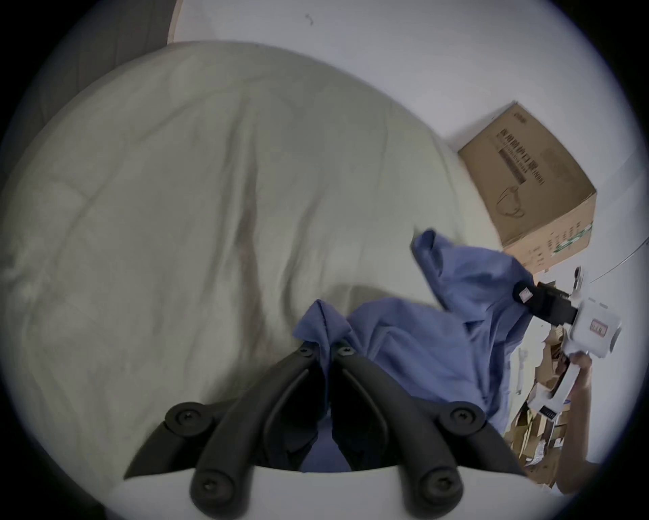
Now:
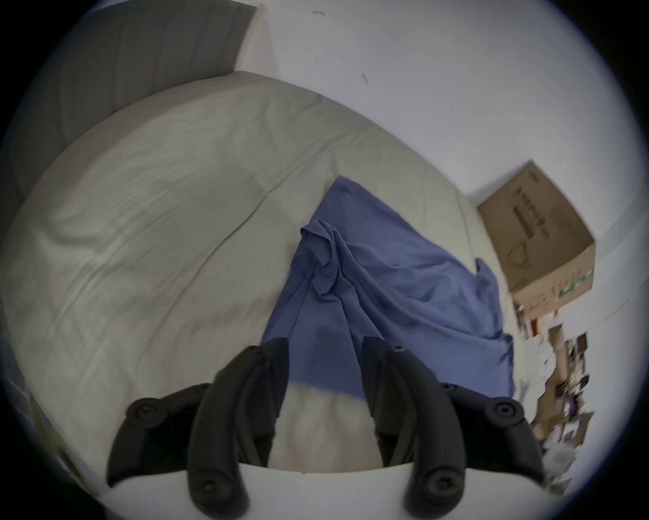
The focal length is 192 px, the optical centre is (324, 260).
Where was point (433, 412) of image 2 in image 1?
on the gripper
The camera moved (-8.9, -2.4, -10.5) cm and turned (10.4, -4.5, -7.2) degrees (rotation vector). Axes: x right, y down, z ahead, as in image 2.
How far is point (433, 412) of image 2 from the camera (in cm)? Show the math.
Match in image 1: it moves with the camera, so can't triangulate
Depth ~ 4.2 cm
